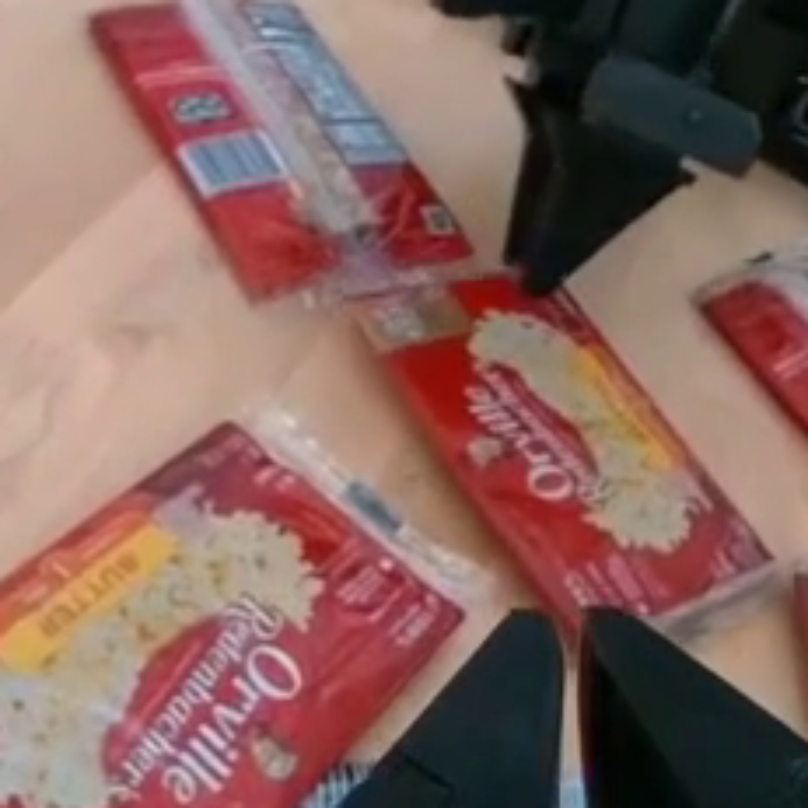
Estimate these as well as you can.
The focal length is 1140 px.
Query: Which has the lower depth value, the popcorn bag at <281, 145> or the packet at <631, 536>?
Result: packet
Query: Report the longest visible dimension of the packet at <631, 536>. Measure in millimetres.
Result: 160
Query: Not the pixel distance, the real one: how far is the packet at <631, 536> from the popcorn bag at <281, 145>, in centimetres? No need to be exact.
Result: 21
